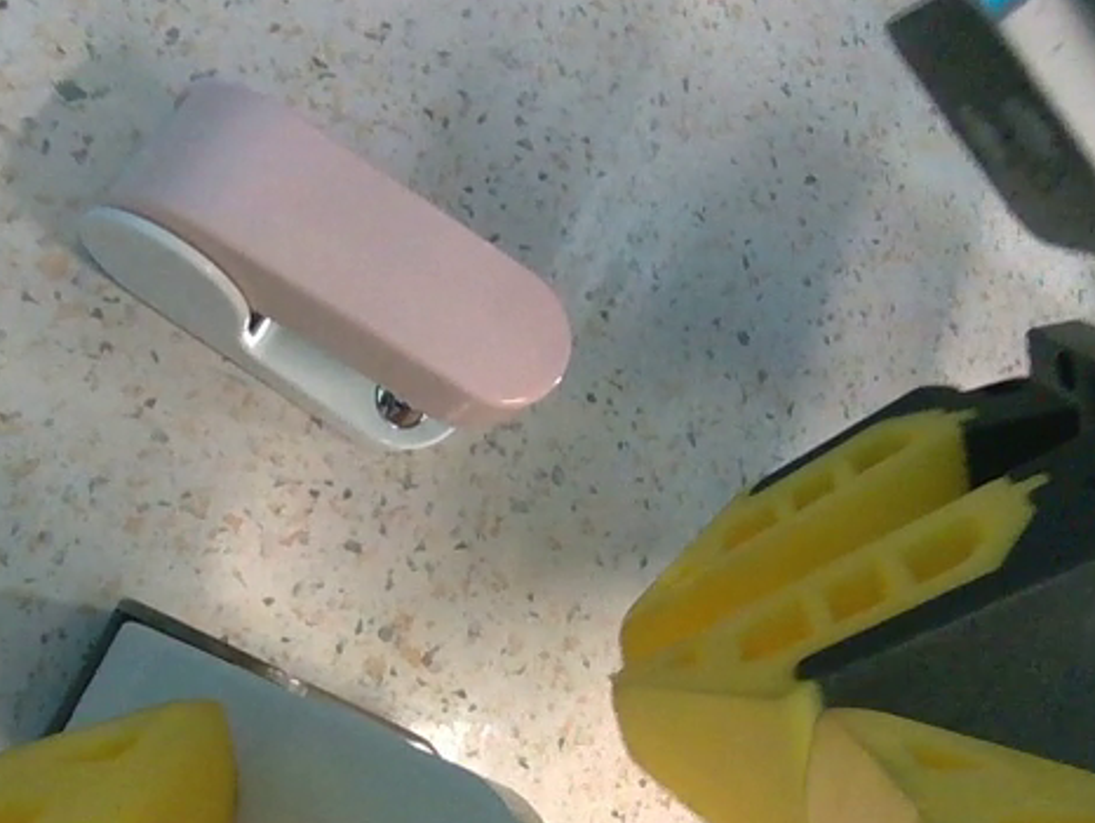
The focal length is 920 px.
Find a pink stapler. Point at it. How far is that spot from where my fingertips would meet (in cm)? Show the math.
Where the fingertips would meet: pixel (517, 755), depth ≈ 9.3 cm
Pink stapler: pixel (334, 285), depth ≈ 12.1 cm
Ahead = object depth - fingertip depth = 12.1 - 9.3 = 2.8 cm
Right of the fingertips ≈ -2.4 cm
Down from the fingertips ≈ -5.2 cm
Total distance = sqrt(ahead^2 + right^2 + down^2) = sqrt(2.8^2 + (-2.4)^2 + (-5.2)^2) = 6.4 cm
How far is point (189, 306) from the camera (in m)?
0.133
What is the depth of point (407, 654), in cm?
15.7
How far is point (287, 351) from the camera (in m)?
0.141
